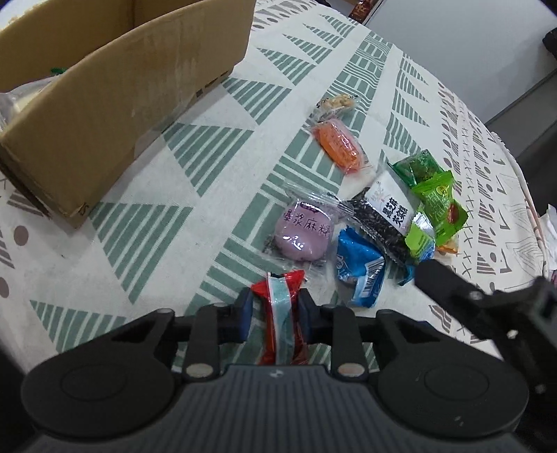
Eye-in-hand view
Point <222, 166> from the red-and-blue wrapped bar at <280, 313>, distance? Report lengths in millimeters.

about 111 mm

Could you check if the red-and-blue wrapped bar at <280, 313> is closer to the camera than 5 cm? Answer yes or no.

no

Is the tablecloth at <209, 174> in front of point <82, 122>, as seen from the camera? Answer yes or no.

no

